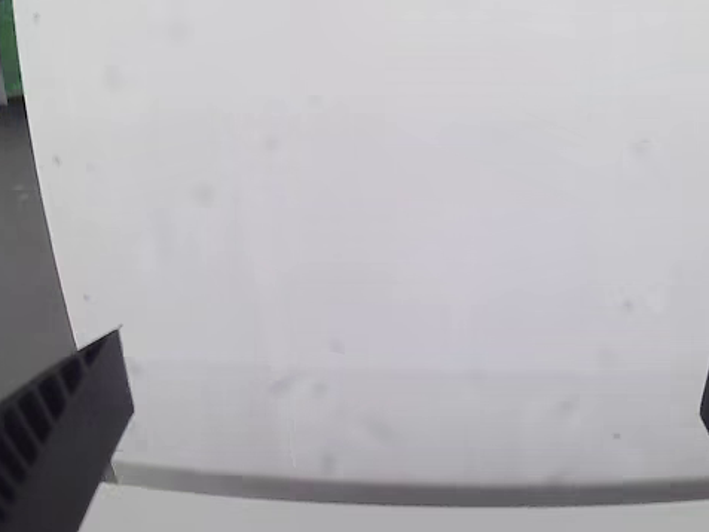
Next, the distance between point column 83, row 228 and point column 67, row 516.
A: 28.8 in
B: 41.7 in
A
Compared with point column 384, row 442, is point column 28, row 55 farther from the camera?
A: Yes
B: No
B
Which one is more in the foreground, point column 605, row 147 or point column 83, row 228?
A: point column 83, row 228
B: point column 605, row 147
B
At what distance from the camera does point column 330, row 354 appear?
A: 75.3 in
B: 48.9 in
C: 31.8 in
C
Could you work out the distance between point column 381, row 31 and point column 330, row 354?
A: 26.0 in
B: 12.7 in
B
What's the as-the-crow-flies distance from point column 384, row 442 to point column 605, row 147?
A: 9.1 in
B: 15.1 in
B
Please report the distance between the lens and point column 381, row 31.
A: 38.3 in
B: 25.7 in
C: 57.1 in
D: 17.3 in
B
